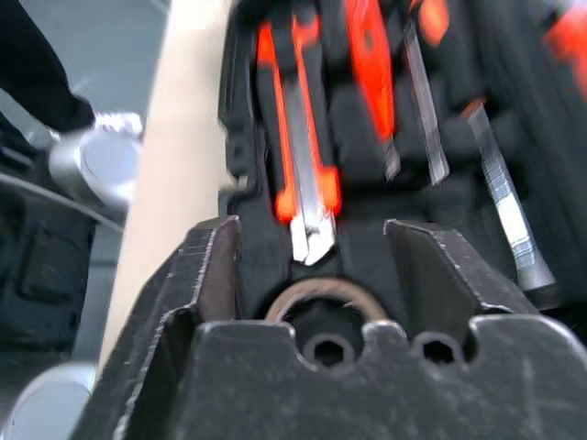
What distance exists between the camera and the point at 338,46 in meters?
0.21

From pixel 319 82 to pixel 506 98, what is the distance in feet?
0.31

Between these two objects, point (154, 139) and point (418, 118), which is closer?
point (418, 118)

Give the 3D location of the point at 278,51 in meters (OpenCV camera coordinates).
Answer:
(-0.005, -0.099, 0.213)

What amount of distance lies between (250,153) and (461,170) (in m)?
0.10

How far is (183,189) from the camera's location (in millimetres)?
213

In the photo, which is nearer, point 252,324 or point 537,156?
point 252,324

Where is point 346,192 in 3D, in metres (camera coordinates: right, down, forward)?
(0.030, -0.014, 0.183)

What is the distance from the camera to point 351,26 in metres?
0.21

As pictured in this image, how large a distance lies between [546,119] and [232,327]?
179 millimetres

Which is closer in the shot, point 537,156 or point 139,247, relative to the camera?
point 537,156

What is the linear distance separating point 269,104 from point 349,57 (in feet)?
0.18

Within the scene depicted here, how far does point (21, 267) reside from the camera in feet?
1.23

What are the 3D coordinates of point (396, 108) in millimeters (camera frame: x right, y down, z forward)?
(58, -59, 191)

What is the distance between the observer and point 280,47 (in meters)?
0.21

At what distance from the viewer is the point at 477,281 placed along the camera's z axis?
6.6cm

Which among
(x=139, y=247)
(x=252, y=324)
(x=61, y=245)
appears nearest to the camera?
(x=252, y=324)

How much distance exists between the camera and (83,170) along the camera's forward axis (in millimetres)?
432

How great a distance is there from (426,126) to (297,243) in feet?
0.29

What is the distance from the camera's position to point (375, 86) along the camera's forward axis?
0.20m

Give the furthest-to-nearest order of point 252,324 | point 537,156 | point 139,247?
1. point 139,247
2. point 537,156
3. point 252,324

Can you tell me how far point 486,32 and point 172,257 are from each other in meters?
0.21

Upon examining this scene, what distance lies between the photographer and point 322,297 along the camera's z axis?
6.25 inches
